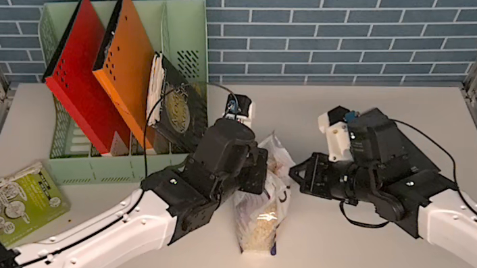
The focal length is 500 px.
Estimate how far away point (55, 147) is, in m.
1.03
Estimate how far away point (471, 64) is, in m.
1.24
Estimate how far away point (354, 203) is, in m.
0.75
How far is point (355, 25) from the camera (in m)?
1.13
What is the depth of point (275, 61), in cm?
121.5
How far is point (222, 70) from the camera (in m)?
1.24
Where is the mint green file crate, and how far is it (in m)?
(175, 29), 1.056 m
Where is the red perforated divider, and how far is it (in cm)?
(69, 71), 86.5 cm
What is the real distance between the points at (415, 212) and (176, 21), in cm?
63.7
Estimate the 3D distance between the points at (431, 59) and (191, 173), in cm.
83.5
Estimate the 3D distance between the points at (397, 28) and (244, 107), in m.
0.59
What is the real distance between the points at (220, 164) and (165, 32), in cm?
50.3
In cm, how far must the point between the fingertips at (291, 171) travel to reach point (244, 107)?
19.0
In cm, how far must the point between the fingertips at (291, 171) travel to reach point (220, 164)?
26.5
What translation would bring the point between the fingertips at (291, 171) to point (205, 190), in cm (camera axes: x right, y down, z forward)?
-14.3, 0.5, -22.6
